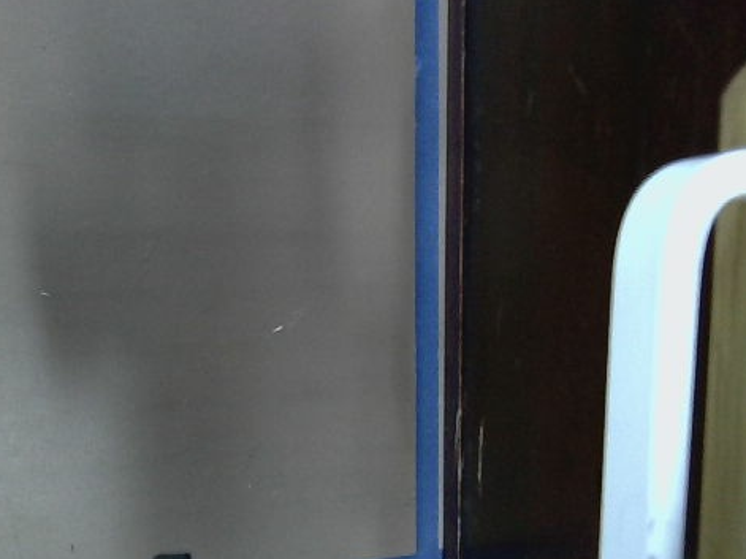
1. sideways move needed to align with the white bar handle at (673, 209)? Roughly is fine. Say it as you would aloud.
Forty-five millimetres to the right.
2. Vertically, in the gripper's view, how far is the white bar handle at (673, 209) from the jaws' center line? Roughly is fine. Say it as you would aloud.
Sixty-five millimetres up.
